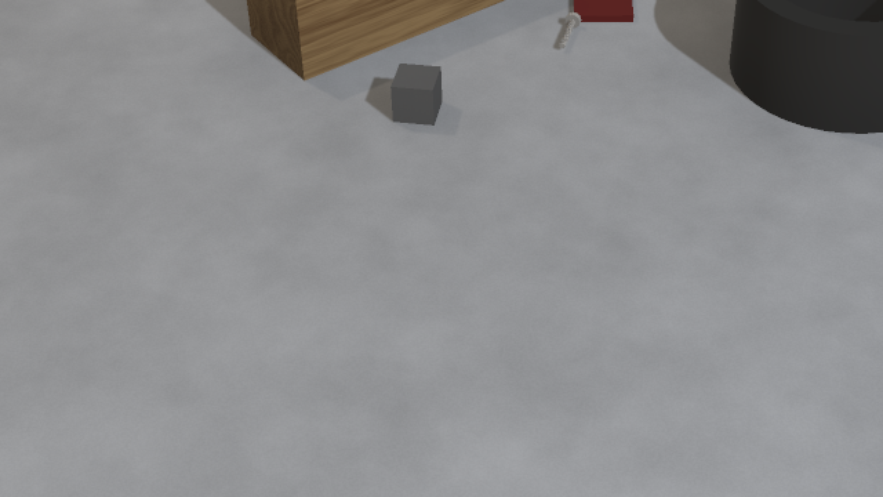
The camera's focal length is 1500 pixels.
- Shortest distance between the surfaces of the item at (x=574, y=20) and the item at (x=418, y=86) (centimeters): 6.5
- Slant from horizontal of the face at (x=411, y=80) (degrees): 1
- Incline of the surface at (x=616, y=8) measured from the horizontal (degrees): 1
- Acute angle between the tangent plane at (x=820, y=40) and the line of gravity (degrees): 0
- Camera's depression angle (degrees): 40
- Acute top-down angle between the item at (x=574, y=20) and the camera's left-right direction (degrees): 73
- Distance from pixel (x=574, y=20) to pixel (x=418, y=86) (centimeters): 10.2
